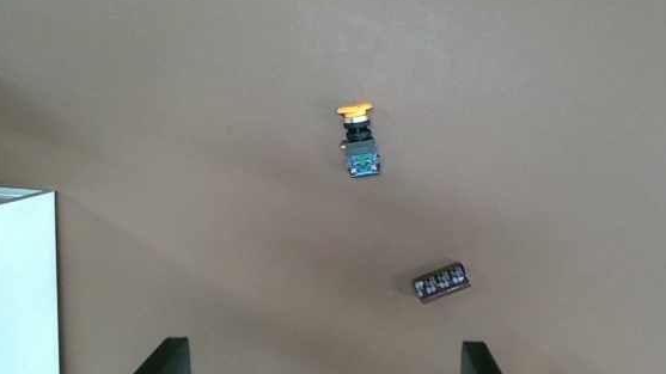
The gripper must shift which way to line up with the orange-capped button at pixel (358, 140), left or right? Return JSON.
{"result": "right"}
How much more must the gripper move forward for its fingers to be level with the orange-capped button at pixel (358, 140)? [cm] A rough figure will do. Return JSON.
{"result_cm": 36}
